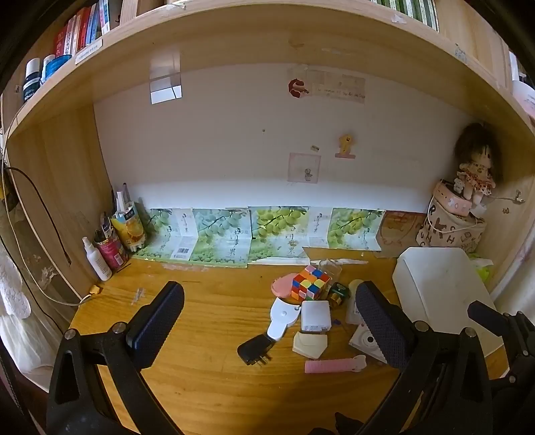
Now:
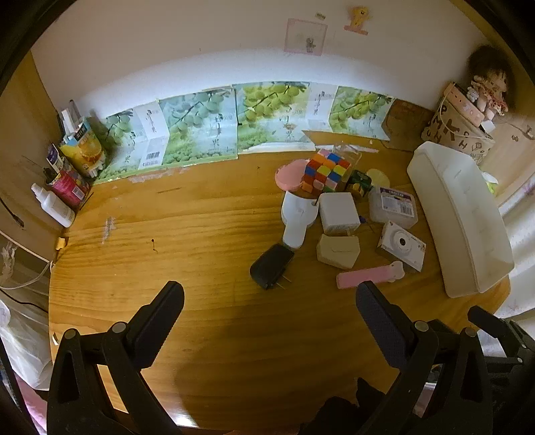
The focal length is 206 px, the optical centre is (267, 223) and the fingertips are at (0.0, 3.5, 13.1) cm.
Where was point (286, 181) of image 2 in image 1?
[279, 290]
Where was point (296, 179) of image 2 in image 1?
[287, 289]
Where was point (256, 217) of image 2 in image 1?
[252, 314]
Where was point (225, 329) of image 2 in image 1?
[211, 386]
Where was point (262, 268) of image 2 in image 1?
[247, 349]
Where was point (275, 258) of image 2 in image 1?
[258, 343]
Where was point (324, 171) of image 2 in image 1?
[305, 284]
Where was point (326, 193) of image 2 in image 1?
[307, 301]
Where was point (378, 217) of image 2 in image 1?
[352, 320]
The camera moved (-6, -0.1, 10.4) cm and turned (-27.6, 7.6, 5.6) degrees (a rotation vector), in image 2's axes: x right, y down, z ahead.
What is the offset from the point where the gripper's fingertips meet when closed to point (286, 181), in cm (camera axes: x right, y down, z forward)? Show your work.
Match in image 1: (279, 290)
Lens distortion: small
With the camera's turn undone = (279, 290) rotated by (27.6, -7.6, -5.6) degrees = (253, 188)
Shift in x = 253 - 286 = -33 px
Pixels from centre = 253 - 267 = -14 px
Depth = (focal length · move right - pixels from centre · move ahead) / shift = (206 · (-6) - (-14) · 10.4) / (-33) = (-1236 - (-145.6)) / (-33) = -1090.4 / (-33) = 33.0 cm
Right of the camera ≈ 2.9 cm
Down from the camera ≈ -6.9 cm
From the fingertips = (right, down, depth) - fingertips = (2.9, -6.9, 33.0) - (0.0, 3.5, 13.1) = (2.9, -10.4, 19.9) cm
Between the fingers? no
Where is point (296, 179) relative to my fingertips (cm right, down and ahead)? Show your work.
Match in image 1: (287, 289)
Lens distortion: small
With the camera's turn undone = (287, 289) rotated by (27.6, -7.6, -5.6) degrees = (260, 186)
Shift in x = 260 - 296 = -36 px
Pixels from centre = 260 - 267 = -7 px
Depth = (focal length · move right - pixels from centre · move ahead) / shift = (206 · (-6) - (-7) · 10.4) / (-36) = (-1236 - (-72.8)) / (-36) = -1163.2 / (-36) = 32.3 cm
Right of the camera ≈ 4.7 cm
Down from the camera ≈ -7.2 cm
From the fingertips = (right, down, depth) - fingertips = (4.7, -7.2, 32.3) - (0.0, 3.5, 13.1) = (4.7, -10.7, 19.2) cm
Between the fingers? no
